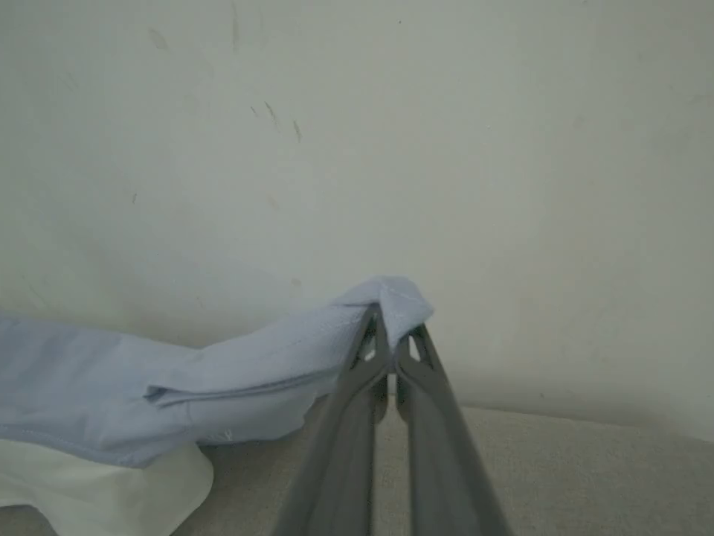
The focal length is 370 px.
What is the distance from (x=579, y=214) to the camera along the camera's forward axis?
27.7cm

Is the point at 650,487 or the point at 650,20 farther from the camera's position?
the point at 650,487

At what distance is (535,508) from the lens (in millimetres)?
239

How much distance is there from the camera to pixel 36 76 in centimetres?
30.9

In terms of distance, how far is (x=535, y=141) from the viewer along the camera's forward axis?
0.830 feet

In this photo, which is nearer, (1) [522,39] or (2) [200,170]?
(1) [522,39]

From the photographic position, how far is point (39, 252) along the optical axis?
17.26 inches

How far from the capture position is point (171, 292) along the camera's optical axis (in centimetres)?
42.9

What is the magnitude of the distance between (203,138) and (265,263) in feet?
0.410

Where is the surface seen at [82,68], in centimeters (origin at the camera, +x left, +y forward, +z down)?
(21.2, 29.6, -15.5)

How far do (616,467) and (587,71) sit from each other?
0.956 ft

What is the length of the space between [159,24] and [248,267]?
0.685 feet

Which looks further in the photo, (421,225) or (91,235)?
(91,235)

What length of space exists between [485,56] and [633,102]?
0.105 meters

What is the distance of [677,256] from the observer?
27.9 centimetres

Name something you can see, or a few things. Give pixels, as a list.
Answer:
- garment [68, 380]

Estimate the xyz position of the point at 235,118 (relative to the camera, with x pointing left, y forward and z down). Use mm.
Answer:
(93, 293, -115)

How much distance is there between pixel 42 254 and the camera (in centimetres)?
43.9
